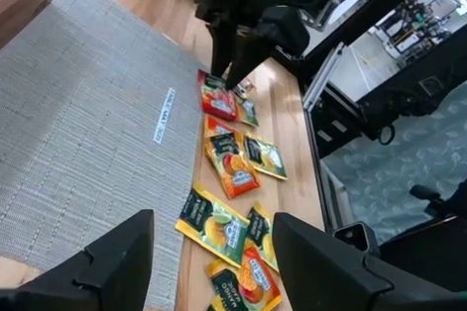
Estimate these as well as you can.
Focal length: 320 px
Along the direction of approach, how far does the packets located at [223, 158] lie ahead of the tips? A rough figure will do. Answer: 27 centimetres ahead.
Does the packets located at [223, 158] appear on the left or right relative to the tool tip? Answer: For the packets located at [223, 158], it's right.
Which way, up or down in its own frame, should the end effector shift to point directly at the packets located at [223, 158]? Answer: You'd move down.
